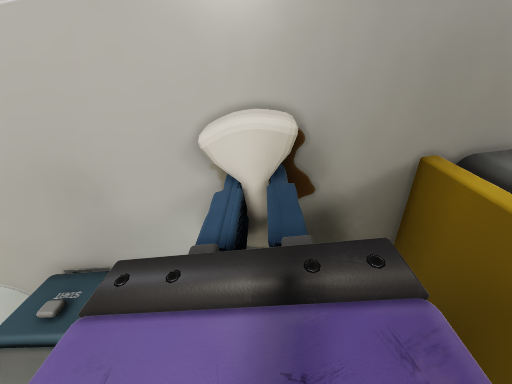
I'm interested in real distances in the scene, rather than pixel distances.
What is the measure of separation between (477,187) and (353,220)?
0.267 ft

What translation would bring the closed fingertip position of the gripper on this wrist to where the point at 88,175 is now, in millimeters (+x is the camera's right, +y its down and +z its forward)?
(-135, -6, 7)

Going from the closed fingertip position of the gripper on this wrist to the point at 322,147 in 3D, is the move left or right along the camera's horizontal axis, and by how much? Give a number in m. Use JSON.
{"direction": "right", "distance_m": 0.045}

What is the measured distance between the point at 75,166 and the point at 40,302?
14.1 cm

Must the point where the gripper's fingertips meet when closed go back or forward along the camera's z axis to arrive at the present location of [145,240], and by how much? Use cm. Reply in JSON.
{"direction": "forward", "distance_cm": 4.4}

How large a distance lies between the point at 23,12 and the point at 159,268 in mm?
158

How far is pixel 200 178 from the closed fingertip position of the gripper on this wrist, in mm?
46

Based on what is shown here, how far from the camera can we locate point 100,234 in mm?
195

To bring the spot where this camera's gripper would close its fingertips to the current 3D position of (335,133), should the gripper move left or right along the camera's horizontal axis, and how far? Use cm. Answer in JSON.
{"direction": "right", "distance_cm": 5.2}

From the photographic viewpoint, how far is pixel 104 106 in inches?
5.17

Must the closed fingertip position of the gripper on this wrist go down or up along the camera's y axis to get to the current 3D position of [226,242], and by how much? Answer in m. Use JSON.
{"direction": "down", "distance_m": 0.029}

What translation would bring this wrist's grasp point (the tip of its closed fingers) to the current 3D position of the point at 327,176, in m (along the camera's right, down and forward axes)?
(0.053, -0.005, 0.000)

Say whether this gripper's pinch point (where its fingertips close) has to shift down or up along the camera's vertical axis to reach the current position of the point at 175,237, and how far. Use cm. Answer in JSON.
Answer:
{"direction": "down", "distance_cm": 5.1}

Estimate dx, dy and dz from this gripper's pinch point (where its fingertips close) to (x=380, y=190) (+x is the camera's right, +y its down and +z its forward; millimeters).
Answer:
(97, 6, 5)

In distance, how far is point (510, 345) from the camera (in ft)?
0.32

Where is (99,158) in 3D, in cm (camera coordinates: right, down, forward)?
(-11.8, -2.5, 15.2)

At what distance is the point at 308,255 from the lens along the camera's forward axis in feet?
0.20

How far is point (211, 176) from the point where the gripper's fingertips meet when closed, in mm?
37

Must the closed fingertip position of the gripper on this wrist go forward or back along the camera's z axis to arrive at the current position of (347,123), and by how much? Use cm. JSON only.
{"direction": "back", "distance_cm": 2.1}

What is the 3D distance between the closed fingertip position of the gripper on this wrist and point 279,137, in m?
0.05
